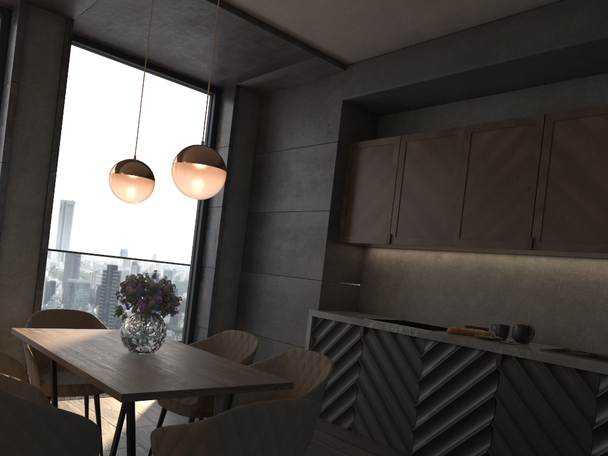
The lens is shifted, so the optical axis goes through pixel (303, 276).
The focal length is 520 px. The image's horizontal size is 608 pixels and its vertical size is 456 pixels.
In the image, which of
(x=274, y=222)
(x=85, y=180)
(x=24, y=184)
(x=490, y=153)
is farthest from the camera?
(x=274, y=222)

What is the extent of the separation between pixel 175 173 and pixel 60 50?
261cm

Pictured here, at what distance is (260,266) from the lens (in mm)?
5119

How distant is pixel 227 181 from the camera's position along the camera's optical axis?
5129 millimetres

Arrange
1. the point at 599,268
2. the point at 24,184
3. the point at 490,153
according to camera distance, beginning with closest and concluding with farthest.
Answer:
the point at 599,268, the point at 490,153, the point at 24,184

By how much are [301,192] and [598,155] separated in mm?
2436

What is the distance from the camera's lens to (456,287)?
4.06m

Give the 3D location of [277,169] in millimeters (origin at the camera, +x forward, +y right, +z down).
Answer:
(5054, -255, -1027)

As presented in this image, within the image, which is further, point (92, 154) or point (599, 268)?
point (92, 154)

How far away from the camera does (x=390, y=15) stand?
140 inches

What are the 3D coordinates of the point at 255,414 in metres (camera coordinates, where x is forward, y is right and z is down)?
(1.60, -0.15, 0.42)

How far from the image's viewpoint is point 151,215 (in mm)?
4952

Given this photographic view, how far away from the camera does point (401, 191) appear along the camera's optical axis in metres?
4.11

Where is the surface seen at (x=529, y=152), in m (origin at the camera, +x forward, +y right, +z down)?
(3.37, 1.45, -0.79)

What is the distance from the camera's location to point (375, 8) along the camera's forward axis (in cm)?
350

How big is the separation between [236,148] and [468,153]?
2408mm

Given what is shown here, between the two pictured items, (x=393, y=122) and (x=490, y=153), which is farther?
(x=393, y=122)

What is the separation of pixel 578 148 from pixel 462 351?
1.41 metres

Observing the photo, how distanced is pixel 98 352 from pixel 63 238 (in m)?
2.38

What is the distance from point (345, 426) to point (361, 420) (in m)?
0.21

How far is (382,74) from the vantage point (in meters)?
4.16

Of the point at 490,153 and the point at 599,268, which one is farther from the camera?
the point at 490,153

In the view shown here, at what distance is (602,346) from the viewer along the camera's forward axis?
3.27 meters
